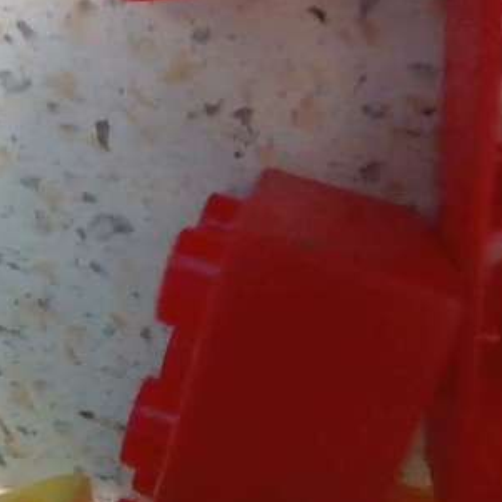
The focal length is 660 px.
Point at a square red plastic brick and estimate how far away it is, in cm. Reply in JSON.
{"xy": [309, 301], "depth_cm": 5.2}
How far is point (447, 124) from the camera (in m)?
0.069
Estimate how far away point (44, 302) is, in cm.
9.0
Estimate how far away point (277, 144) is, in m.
0.079
